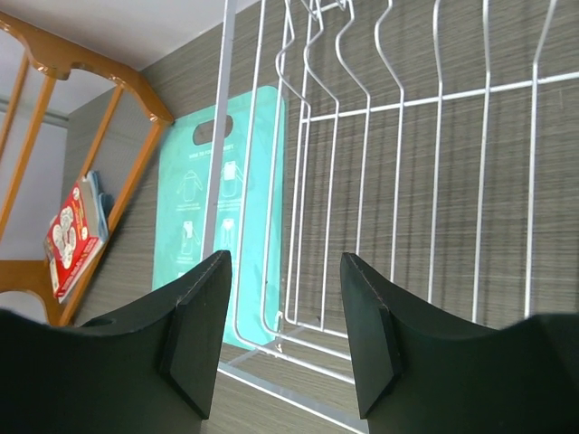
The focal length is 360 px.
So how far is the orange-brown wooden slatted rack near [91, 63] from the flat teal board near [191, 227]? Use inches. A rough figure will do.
11
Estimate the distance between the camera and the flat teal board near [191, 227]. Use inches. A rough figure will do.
19
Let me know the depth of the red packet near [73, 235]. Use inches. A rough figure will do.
25
